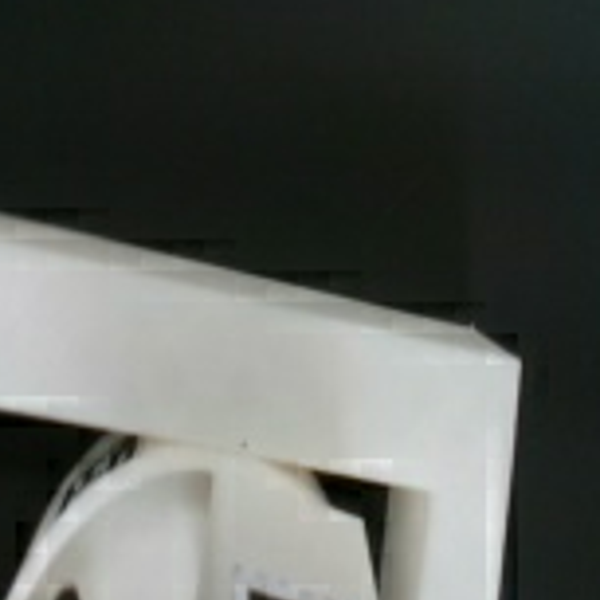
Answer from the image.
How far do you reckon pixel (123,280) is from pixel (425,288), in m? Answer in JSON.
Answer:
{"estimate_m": 0.08}
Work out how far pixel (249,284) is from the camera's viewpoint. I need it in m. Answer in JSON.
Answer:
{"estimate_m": 0.14}
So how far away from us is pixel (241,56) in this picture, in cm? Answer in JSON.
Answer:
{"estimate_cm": 16}
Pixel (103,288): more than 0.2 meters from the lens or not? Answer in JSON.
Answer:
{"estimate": false}
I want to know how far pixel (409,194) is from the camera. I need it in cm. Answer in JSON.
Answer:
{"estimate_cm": 17}
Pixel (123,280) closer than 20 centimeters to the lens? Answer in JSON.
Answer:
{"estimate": true}
